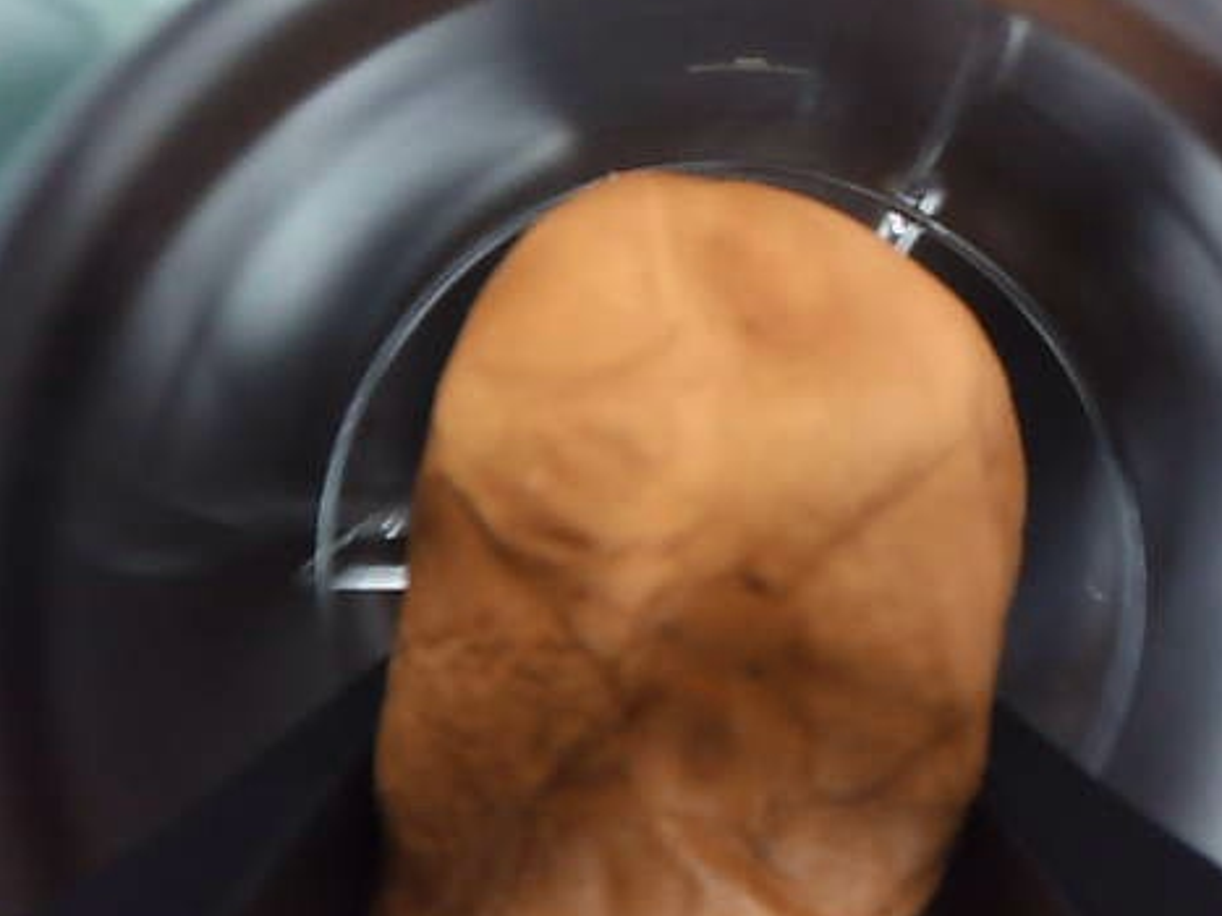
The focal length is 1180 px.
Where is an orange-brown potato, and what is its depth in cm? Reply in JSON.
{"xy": [720, 490], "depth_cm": 8.0}
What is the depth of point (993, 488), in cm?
8.4
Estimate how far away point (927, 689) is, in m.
0.079
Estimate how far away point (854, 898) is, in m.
0.075
